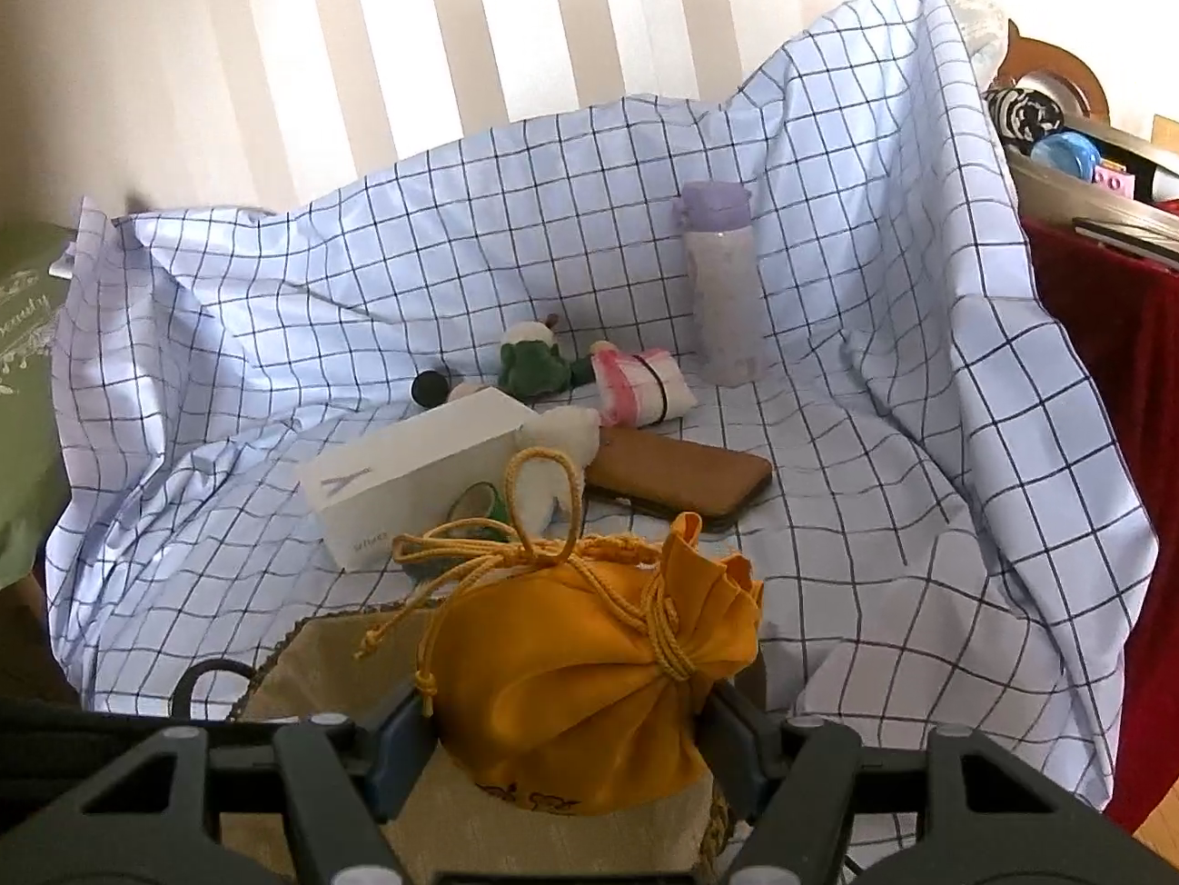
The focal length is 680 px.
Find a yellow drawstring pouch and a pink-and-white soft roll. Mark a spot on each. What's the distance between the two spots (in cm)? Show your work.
Yellow drawstring pouch: at (590, 651), depth ≈ 11.7 cm
Pink-and-white soft roll: at (635, 383), depth ≈ 52.8 cm
Gap in the image plane ≈ 14.0 cm
Depth gap = 52.8 - 11.7 = 41.1 cm
Total distance = √(gap in the image plane² + depth gap²) = √(14.0² + 41.1²) = 43.4 cm
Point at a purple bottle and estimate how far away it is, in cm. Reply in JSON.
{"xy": [719, 279], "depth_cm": 54.9}
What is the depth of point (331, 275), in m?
0.639
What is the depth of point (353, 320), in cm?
64.0
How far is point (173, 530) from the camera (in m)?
0.535
